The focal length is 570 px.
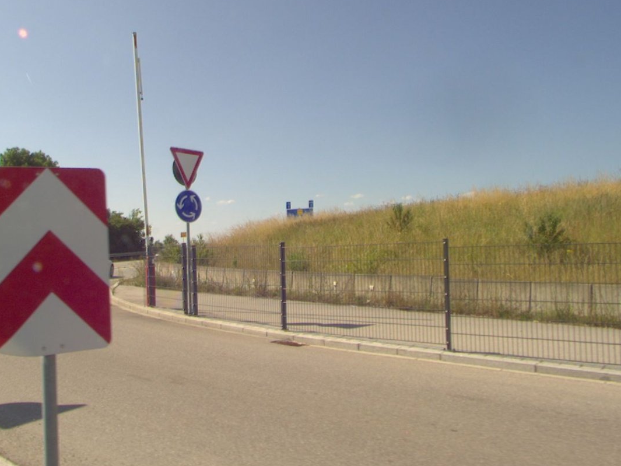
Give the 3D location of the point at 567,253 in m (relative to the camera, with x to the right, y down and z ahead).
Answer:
(6.47, 0.52, 16.04)

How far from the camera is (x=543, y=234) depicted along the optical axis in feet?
52.2

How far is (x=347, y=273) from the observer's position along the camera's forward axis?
565 inches

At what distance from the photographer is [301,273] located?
1557 cm

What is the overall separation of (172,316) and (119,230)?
837 cm

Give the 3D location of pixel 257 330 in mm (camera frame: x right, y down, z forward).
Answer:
(-834, 1446, 8850)

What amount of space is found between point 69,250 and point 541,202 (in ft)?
69.0

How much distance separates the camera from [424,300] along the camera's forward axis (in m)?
13.0

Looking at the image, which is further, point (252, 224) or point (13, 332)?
point (252, 224)

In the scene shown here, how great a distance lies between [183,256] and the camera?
22774mm

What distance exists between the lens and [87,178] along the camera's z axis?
2.21m

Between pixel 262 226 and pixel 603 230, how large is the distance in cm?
1446

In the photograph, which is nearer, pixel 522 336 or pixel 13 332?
pixel 13 332

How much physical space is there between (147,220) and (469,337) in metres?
7.65

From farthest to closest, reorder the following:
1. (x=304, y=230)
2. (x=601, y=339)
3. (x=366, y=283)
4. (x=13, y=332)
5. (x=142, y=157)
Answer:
(x=304, y=230) > (x=366, y=283) > (x=142, y=157) > (x=601, y=339) > (x=13, y=332)

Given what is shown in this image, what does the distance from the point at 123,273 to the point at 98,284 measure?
0.27 meters

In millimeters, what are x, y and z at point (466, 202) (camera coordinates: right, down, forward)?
(5973, -1135, 23812)

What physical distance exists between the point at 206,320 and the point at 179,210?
2034 mm

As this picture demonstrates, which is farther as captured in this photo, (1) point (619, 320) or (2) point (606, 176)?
(2) point (606, 176)

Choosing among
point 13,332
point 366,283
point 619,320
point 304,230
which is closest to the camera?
point 13,332

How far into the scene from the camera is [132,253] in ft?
8.55

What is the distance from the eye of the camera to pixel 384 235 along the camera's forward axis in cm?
2060

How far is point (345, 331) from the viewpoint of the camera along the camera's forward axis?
30.7 ft
